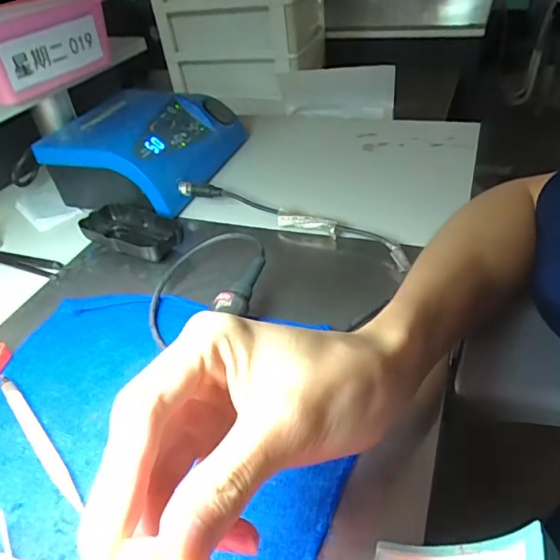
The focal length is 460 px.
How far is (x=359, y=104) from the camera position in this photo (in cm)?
78.5

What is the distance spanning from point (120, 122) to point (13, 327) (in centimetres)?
25.9

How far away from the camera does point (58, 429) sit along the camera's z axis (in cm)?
30.2

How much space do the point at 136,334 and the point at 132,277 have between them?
0.295 ft

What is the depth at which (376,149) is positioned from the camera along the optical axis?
1.988 ft

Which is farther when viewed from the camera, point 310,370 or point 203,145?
point 203,145

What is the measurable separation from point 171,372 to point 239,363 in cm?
2.7

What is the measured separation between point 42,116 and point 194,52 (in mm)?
629

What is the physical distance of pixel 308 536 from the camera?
23.9 cm

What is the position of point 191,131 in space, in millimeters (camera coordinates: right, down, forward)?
(-108, -180, 561)

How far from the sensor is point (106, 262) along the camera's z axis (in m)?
0.456

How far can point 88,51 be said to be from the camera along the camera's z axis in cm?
46.9

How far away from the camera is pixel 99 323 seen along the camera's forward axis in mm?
379

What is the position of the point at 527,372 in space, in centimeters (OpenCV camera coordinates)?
(16.9, 6.3, 31.5)

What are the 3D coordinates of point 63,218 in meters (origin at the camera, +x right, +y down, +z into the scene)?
(-0.250, -0.071, 0.533)

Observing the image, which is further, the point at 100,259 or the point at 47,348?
the point at 100,259

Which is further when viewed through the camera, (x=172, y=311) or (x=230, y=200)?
(x=230, y=200)

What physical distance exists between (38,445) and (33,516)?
0.044 m

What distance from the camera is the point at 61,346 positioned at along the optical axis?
366 mm

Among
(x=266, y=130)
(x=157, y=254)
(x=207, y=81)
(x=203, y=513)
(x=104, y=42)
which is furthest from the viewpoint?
(x=207, y=81)

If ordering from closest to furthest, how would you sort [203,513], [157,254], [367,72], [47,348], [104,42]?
1. [203,513]
2. [47,348]
3. [157,254]
4. [104,42]
5. [367,72]

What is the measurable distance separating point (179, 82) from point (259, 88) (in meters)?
0.203

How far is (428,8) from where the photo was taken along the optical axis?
1321 mm
